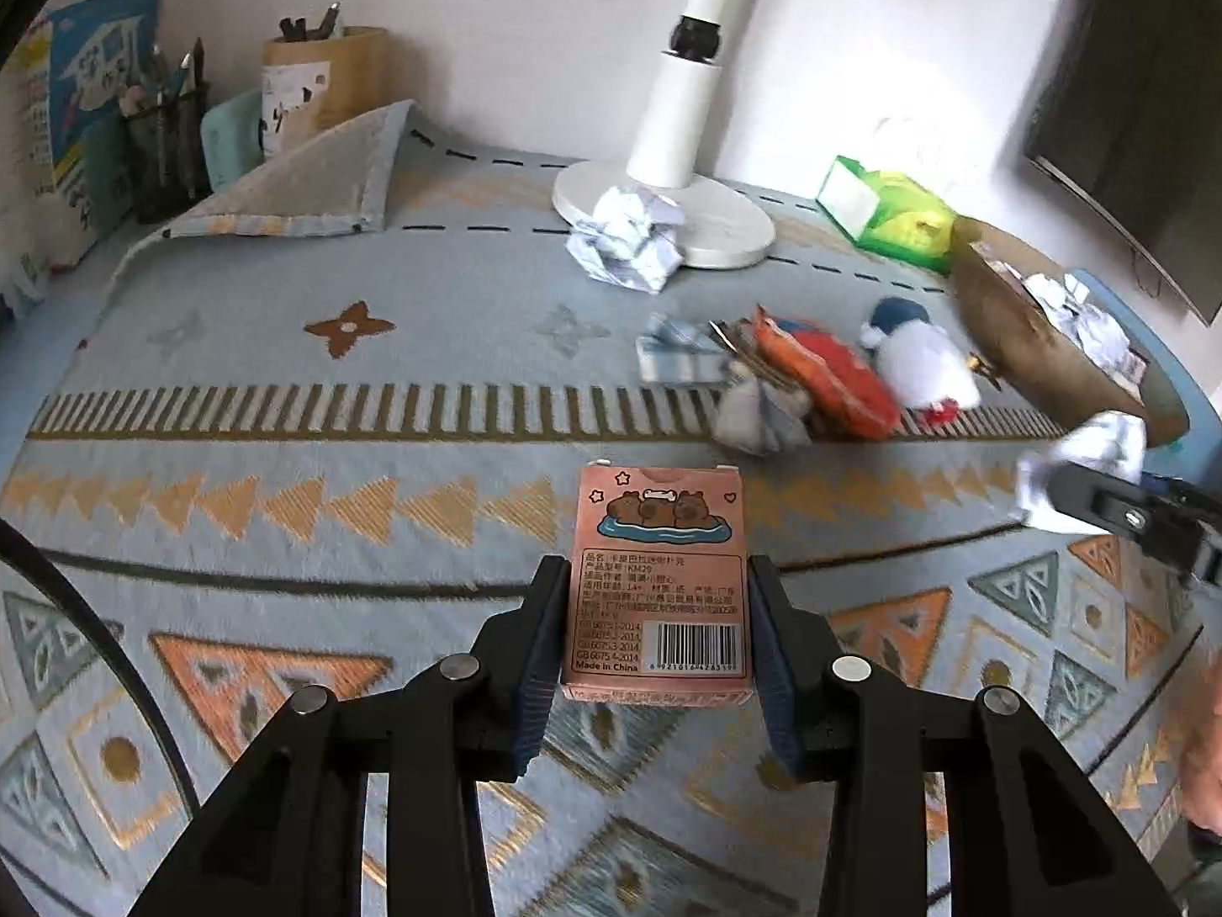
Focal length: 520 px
**Question:** More than 2 cm wide: is that true of the pink card box @ (658,573)?
**Answer:** yes

**Question:** What's the spatial distance between the pink card box @ (658,573) and the green tissue pack @ (892,213)? Give it in cm. Roughly is fine.
**Answer:** 40

**Question:** how far the white plush toy @ (918,363) from the orange snack bag @ (834,381)
Give it in cm. Roughly is fine.
**Answer:** 6

**Question:** Camera-to-orange snack bag @ (834,381) range? Give it in cm. Roughly is fine.
**Answer:** 21

**Question:** Could you figure out which of the white plush toy @ (918,363) and the green tissue pack @ (892,213) is farther away?
**Answer:** green tissue pack

